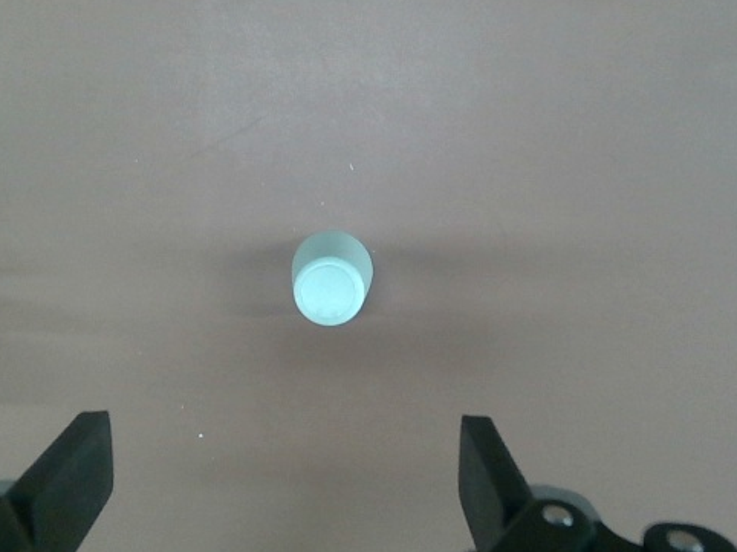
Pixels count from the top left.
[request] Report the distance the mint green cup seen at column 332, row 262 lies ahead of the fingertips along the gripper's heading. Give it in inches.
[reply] 11.8
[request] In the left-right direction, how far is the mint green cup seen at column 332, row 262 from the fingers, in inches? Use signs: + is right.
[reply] 0.6
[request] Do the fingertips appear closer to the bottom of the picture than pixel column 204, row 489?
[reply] no
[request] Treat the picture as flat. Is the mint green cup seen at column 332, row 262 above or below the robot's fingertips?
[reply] above
